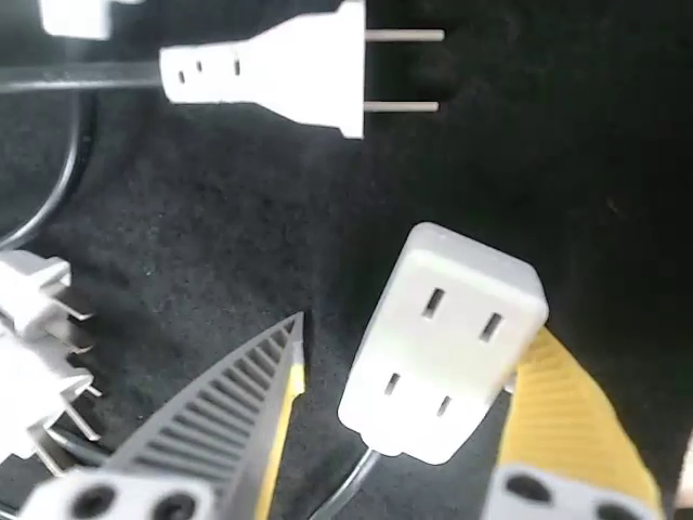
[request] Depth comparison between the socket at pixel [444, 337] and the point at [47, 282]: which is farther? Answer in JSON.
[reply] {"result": "point at [47, 282]"}
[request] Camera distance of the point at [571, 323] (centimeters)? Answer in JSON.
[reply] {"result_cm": 11.4}
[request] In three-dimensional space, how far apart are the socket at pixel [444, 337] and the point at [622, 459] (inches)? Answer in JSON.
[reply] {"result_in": 1.3}
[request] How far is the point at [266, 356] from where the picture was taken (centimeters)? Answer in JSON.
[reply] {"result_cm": 11.0}
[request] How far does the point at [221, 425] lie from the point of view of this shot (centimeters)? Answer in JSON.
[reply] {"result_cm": 9.0}
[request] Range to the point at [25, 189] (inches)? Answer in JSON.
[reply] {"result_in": 5.6}
